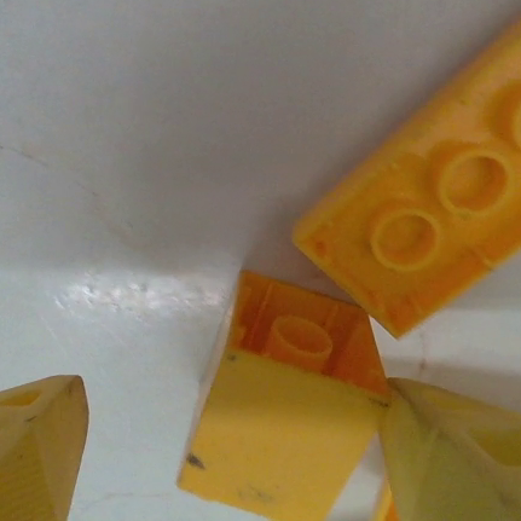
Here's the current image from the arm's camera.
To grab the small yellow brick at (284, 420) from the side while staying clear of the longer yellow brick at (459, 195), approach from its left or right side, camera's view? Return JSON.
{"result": "left"}
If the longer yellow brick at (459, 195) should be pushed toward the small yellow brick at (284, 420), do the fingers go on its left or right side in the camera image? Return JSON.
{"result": "right"}
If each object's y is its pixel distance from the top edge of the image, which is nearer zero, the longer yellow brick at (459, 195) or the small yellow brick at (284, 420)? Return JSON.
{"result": "the longer yellow brick"}
